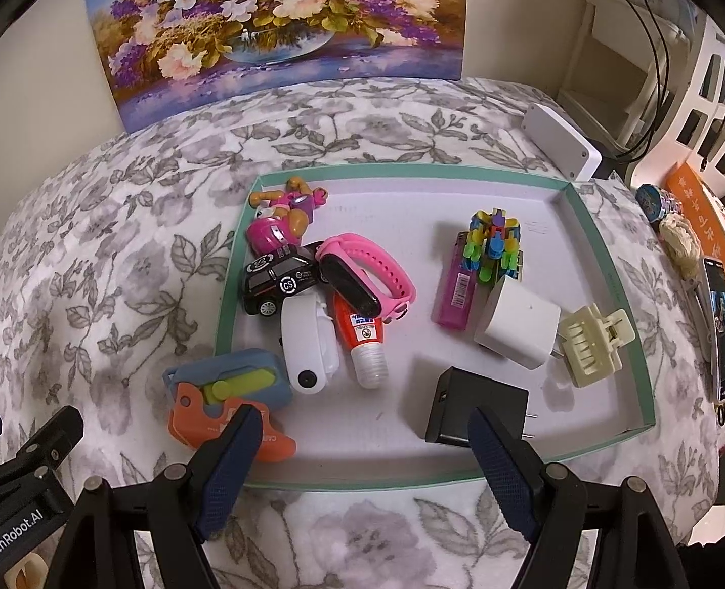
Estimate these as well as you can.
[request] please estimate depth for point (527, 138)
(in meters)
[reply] 0.325 m.
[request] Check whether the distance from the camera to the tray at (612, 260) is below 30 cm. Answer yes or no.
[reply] yes
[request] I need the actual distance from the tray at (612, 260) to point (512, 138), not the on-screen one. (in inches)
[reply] It's about 8.1 in.
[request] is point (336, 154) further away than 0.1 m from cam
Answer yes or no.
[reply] yes
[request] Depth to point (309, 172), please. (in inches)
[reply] Looks like 9.6 in.
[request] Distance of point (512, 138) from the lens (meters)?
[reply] 0.319 m from the camera.
